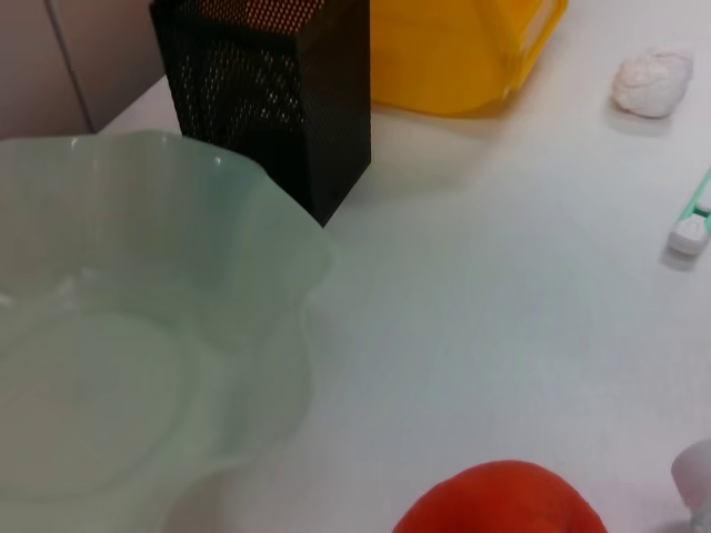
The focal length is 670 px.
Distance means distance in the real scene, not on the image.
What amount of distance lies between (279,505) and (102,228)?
0.158m

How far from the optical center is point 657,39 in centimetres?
46.7

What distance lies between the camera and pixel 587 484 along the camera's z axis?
246 millimetres

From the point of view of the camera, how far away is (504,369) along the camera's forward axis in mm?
282

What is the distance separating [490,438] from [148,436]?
0.133 meters

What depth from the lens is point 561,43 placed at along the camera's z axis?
46.6 centimetres

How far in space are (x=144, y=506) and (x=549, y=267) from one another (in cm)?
20.4

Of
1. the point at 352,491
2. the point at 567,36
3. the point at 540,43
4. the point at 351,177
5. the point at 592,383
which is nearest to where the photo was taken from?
the point at 352,491

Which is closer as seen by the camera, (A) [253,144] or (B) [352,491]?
(B) [352,491]

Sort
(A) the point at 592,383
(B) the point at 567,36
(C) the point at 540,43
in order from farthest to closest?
(B) the point at 567,36
(C) the point at 540,43
(A) the point at 592,383

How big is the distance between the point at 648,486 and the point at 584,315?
0.080 meters

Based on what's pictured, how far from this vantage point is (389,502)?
0.802 ft

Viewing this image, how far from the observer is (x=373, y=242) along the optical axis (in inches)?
13.25

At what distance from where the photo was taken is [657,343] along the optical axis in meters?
0.289

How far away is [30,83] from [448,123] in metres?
0.247

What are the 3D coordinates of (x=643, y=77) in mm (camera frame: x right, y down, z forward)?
(168, -109, 387)

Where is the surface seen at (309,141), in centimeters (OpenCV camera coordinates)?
(-1.7, -5.7, 30.0)

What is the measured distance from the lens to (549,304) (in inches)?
12.03

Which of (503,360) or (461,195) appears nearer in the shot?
(503,360)

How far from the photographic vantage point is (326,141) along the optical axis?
0.316 metres

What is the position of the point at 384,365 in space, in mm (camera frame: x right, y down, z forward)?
(16, 41, 285)

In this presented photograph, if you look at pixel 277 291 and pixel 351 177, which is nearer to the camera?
pixel 277 291

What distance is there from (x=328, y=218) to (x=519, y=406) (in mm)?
136
